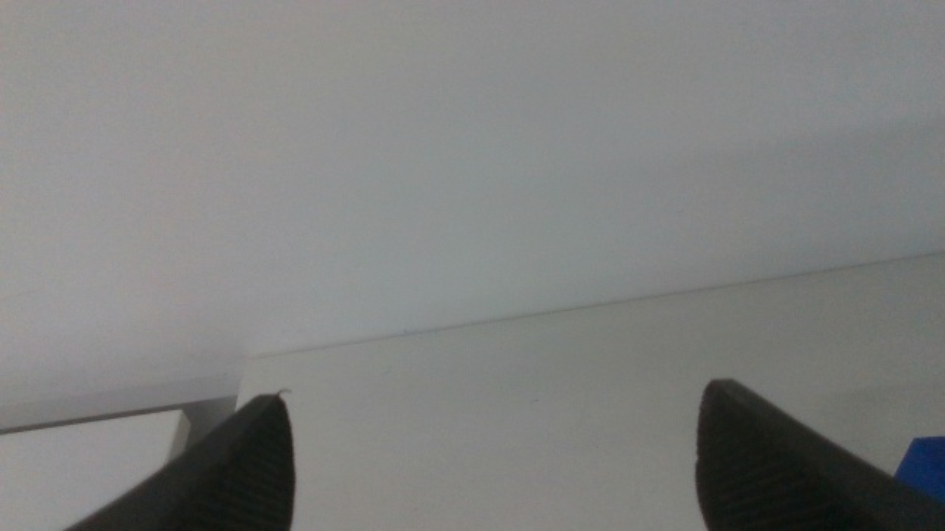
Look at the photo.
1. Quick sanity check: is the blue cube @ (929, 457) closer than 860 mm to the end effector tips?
Yep
